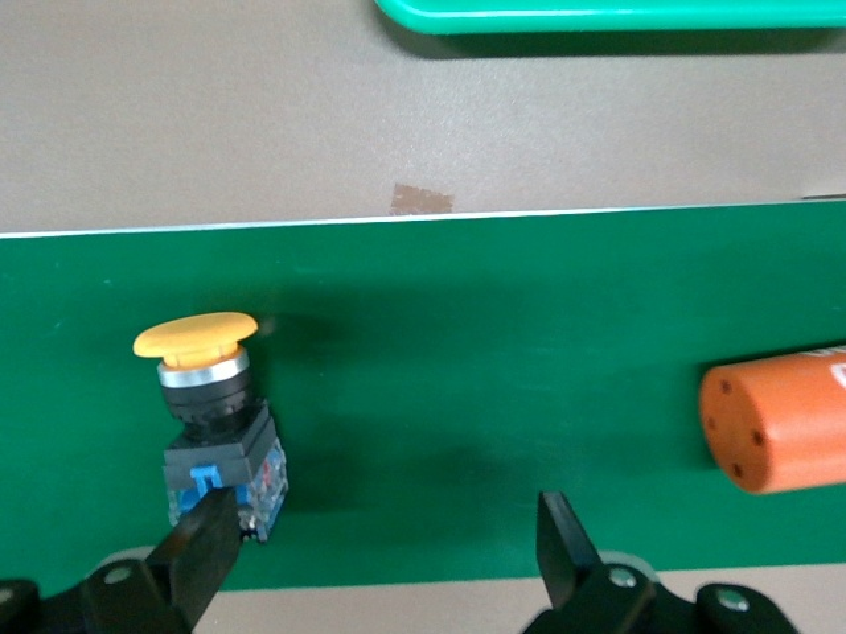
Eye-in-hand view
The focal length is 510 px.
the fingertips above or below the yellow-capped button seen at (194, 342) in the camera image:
below
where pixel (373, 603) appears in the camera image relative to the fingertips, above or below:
below
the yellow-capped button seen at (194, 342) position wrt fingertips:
6.3 cm to the left / 5.2 cm up / 0.4 cm forward
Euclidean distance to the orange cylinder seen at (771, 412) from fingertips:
12.6 cm
